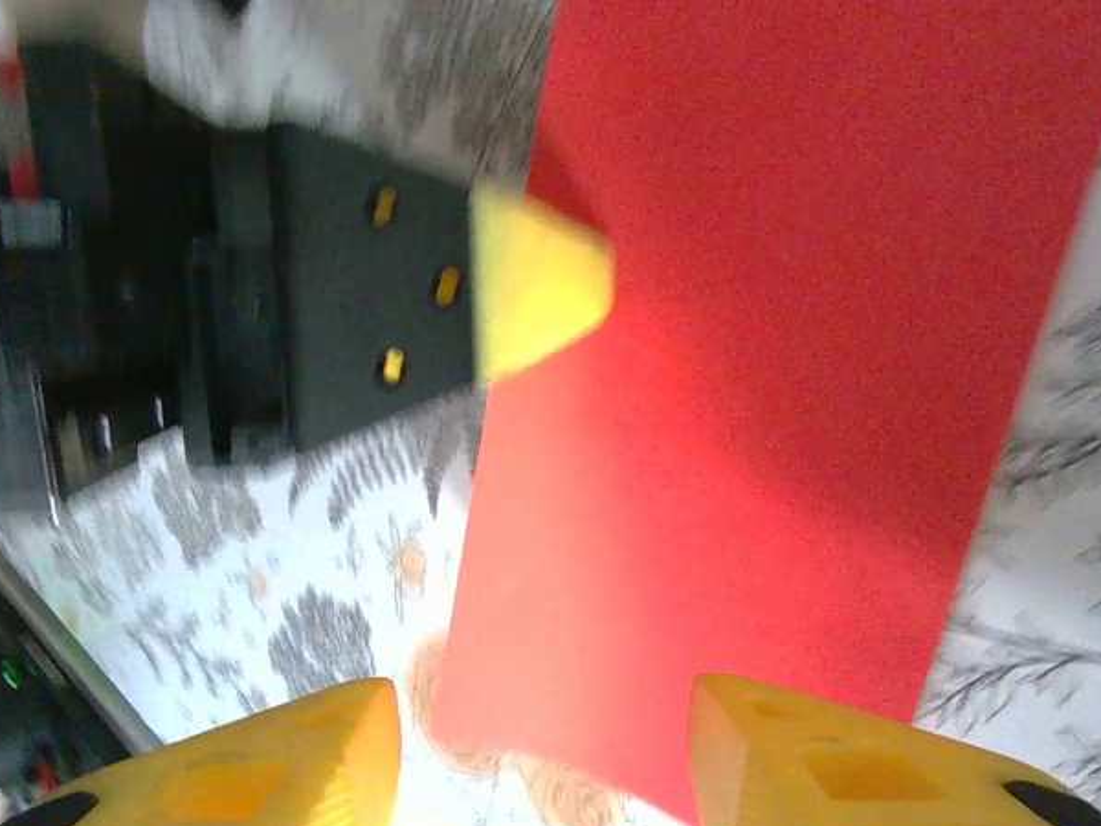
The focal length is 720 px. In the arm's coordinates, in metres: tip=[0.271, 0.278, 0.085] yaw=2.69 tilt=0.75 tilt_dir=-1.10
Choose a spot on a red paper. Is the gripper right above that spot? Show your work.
Red paper: pixel (736, 485)
Where the gripper would land: (744, 601)
Offset right in the picture ≈ -0.001 m
Offset up in the picture ≈ 0.024 m
Picture right, in the arm's axes = (cos(yaw), sin(yaw)) = (cos(2.69), sin(2.69)) = (-0.900, 0.436)
Picture up, in the arm's axes = (-sin(yaw), cos(yaw)) = (-0.436, -0.900)
Move = offset right * picture right + offset up * picture up = -0.001 * (-0.900, 0.436) + 0.024 * (-0.436, -0.900) = (-0.010, -0.022) m
New position = tip + move = (0.271, 0.278) + (-0.010, -0.022) = (0.261, 0.256) m
Length of the move = sqrt((-0.010)^2 + (-0.022)^2) = 0.024 m
Lined up (within 0.02 m)? 0.024 >= 0.02, so no
